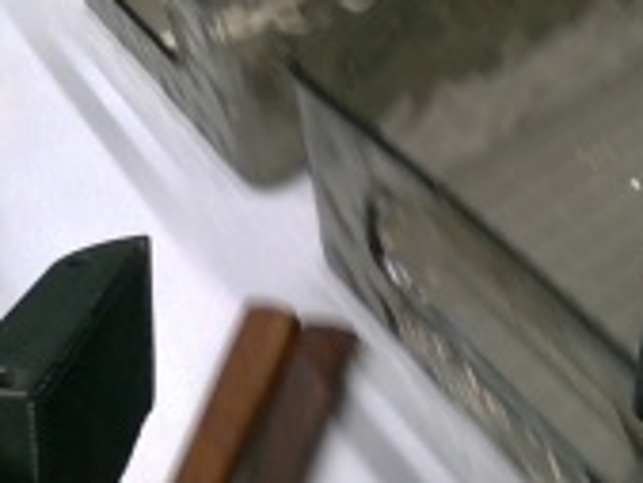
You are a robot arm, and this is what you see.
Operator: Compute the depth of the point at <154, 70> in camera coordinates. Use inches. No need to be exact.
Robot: roughly 12 inches
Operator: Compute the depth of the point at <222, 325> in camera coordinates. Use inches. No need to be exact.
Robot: roughly 10 inches
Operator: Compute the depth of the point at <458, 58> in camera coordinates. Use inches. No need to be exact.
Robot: roughly 11 inches
